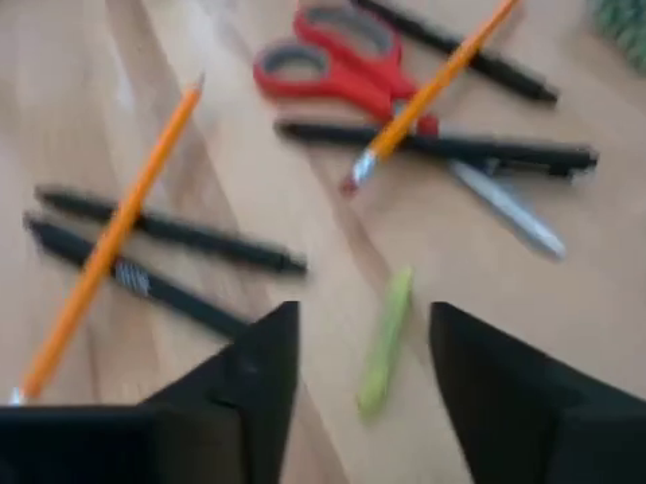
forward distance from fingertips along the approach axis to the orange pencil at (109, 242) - 6.9 cm
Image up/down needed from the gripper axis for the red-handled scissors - up
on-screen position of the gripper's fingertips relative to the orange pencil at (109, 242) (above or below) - below
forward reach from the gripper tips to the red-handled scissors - 13.8 cm
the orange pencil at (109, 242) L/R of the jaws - left
